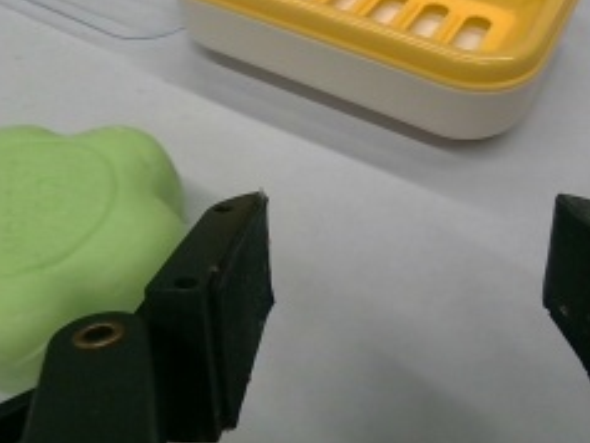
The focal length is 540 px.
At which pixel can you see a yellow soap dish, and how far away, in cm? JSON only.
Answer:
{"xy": [397, 11], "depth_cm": 21.0}

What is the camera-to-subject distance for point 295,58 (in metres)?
0.176

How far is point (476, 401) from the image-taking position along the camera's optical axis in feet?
0.406

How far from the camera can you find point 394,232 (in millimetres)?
154

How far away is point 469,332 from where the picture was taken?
13.4cm

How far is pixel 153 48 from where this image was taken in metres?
0.213

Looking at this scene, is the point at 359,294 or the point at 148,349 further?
the point at 359,294

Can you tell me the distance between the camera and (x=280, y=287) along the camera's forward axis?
0.481 ft

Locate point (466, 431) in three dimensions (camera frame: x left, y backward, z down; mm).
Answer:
(-39, -120, 48)

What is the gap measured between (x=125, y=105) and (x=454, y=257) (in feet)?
0.405

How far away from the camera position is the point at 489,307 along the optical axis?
138mm

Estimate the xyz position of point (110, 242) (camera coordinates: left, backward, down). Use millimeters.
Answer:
(37, -117, 4)

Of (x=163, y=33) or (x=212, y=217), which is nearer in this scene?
(x=212, y=217)

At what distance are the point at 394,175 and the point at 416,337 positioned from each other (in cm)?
5.5

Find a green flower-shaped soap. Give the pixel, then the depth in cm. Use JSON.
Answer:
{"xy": [23, 245], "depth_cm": 11.7}

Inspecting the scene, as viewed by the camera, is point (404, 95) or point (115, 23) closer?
point (404, 95)

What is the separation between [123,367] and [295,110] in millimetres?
136

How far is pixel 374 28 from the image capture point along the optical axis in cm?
15.3

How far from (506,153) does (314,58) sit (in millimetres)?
69
